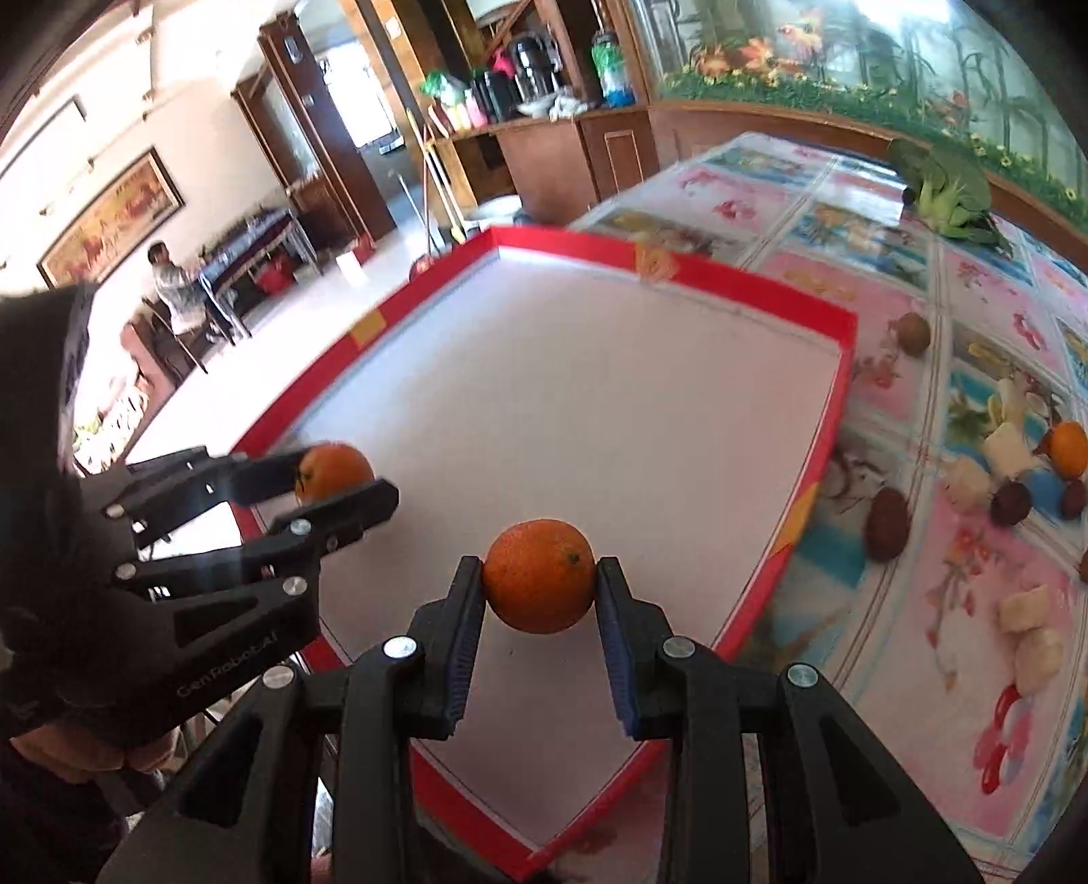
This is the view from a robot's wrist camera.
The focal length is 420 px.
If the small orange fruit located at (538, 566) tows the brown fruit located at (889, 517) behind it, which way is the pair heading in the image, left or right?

Left

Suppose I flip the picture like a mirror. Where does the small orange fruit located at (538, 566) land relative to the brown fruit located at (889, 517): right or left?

Right

